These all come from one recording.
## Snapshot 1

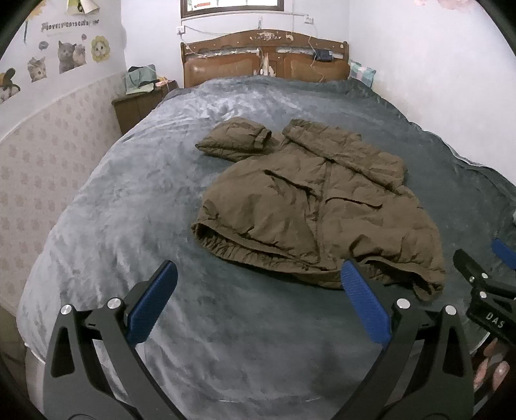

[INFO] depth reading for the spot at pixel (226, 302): 29.2cm
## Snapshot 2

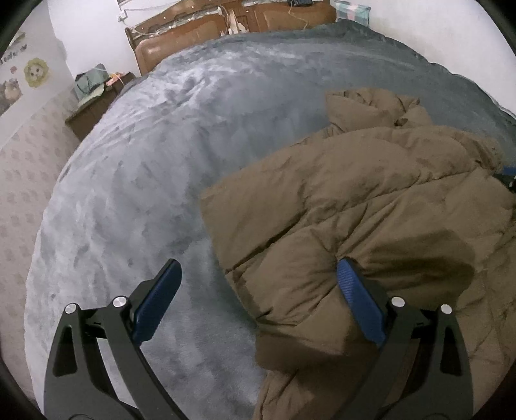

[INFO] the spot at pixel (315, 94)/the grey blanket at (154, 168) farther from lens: The spot at pixel (315, 94)
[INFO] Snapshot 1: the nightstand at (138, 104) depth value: 145.8cm
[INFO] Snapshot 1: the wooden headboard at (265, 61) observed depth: 158.7cm
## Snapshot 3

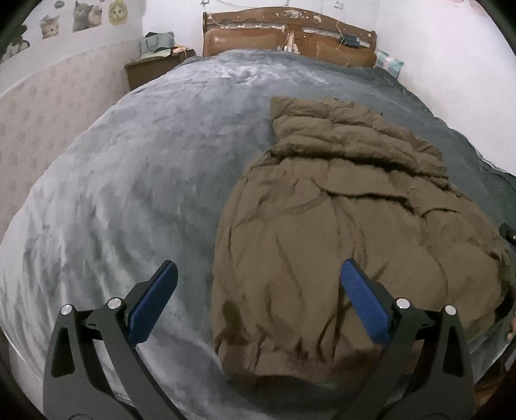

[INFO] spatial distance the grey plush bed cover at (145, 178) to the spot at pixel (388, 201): 34.6cm
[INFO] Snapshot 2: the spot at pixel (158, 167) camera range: 32.8cm
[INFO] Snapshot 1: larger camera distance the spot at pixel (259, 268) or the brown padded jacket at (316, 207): The brown padded jacket at (316, 207)
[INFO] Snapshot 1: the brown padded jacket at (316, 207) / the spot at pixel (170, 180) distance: 39.6cm
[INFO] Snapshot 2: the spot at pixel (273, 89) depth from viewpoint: 44.7cm
